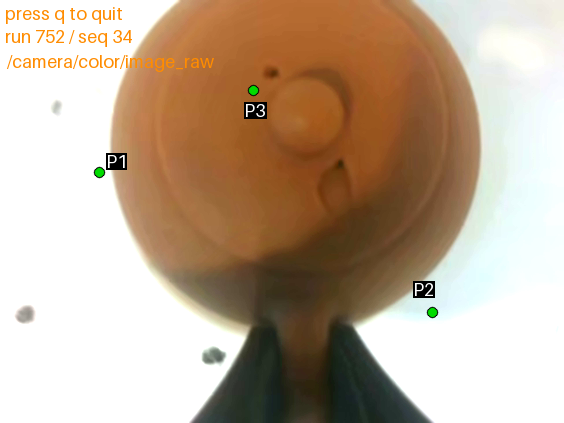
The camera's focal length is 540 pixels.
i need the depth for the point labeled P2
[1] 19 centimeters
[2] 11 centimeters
[1]

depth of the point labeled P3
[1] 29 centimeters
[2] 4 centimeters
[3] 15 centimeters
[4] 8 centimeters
[3]

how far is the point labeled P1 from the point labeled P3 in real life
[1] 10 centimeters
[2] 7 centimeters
[2]

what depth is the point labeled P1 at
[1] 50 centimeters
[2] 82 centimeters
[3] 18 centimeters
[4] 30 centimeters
[3]

